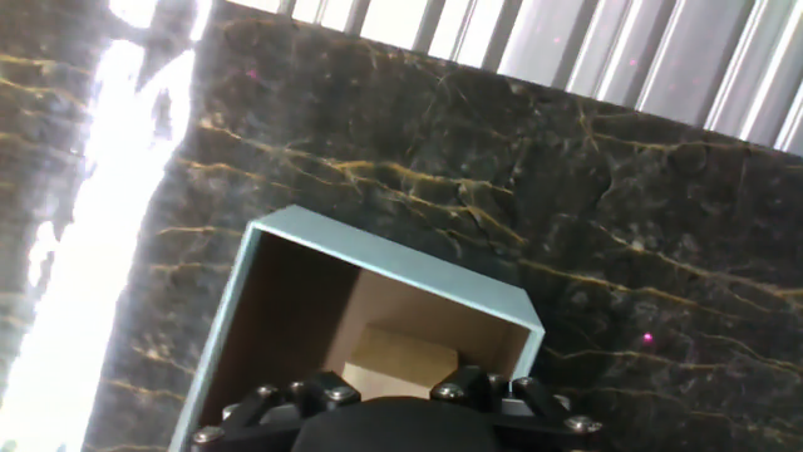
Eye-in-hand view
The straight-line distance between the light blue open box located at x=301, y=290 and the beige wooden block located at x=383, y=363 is 76 millimetres.
